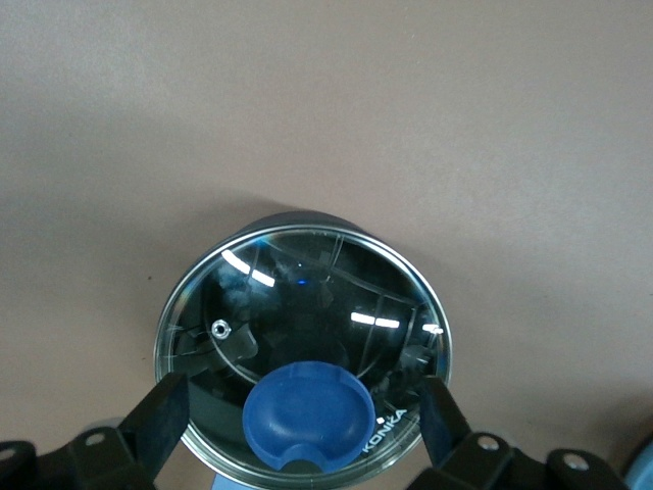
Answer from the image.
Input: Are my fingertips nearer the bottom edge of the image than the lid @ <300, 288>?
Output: yes
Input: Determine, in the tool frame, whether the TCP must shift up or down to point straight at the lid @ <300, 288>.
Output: up
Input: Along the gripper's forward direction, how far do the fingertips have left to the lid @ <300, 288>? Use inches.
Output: 2.1
